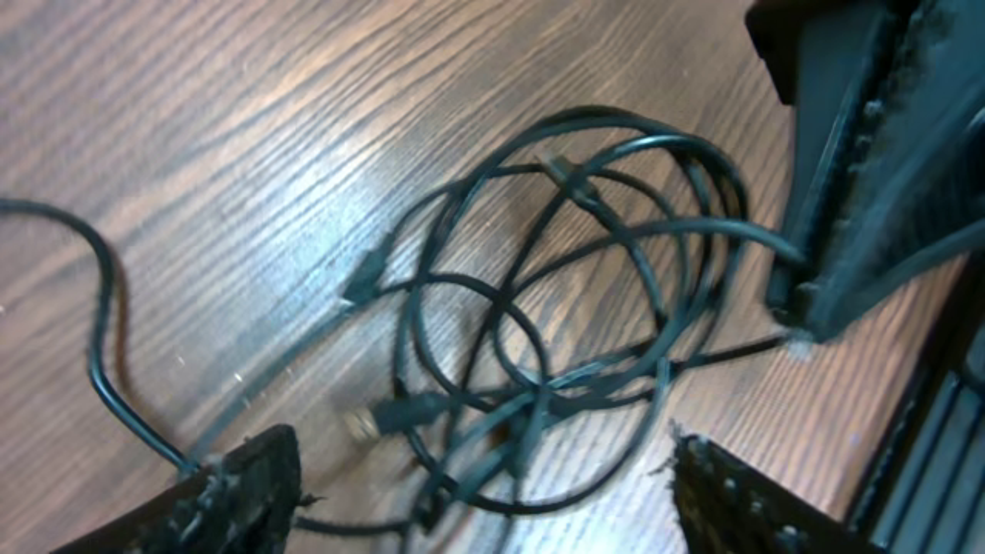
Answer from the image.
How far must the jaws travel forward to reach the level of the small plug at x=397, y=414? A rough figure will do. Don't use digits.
ten centimetres
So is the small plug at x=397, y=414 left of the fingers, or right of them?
left
